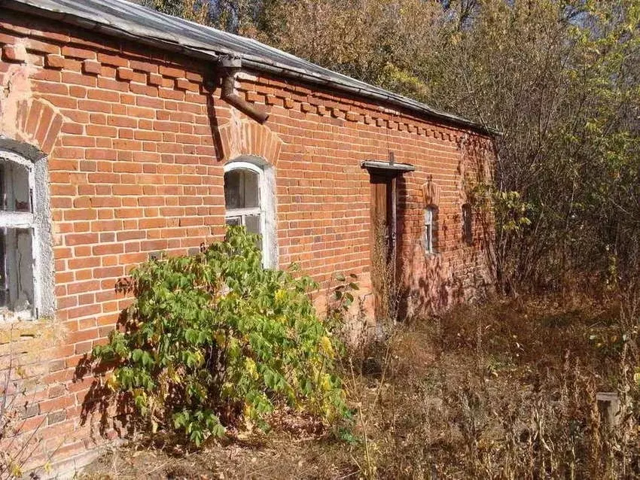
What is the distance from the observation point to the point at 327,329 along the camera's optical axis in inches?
231

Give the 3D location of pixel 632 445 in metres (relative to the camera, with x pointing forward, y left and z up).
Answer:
(3.49, -1.88, -1.23)

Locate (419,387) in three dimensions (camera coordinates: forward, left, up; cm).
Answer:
(491, -84, -124)

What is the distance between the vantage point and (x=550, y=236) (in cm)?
1067

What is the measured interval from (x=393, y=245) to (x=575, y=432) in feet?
16.6

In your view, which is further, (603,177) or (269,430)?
(603,177)

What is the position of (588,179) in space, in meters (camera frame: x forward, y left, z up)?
(10.99, -5.07, 1.15)

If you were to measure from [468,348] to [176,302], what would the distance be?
13.6ft

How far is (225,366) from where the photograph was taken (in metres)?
4.66

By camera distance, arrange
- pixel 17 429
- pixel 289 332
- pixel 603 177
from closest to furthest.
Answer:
pixel 17 429, pixel 289 332, pixel 603 177

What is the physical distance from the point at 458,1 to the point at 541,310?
49.5 ft

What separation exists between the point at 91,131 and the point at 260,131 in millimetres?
1881

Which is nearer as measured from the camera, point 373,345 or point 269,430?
point 269,430

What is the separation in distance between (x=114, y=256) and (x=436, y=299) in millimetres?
6174

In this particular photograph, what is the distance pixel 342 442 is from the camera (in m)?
4.61

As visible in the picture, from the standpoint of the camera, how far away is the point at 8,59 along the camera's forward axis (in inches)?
147

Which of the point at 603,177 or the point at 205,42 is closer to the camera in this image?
the point at 205,42

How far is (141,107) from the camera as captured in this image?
4586mm

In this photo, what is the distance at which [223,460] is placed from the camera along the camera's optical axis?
4.34m

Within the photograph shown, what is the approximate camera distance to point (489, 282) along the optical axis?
429 inches

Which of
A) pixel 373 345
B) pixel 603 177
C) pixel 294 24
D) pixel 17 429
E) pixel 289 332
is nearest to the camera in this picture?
pixel 17 429

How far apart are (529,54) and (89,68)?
8.53 meters

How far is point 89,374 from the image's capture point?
4.21m
